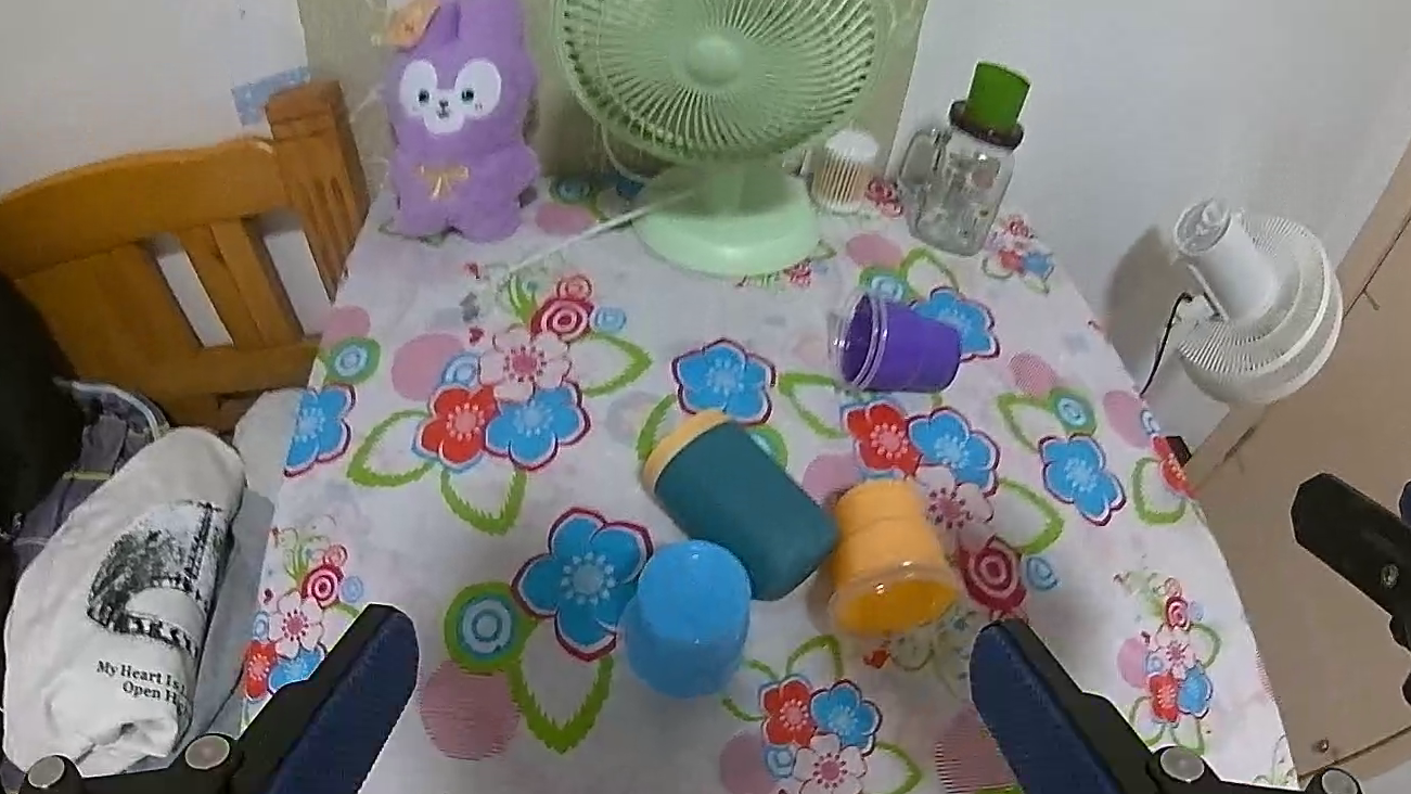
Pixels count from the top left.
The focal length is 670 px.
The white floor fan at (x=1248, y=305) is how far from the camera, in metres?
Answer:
0.639 metres
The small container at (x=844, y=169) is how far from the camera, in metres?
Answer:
0.601 metres
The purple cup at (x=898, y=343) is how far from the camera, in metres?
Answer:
0.445 metres
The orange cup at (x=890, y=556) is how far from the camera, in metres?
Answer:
0.335 metres
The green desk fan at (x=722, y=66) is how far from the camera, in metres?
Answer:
0.370 metres
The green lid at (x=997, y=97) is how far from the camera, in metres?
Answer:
0.491 metres
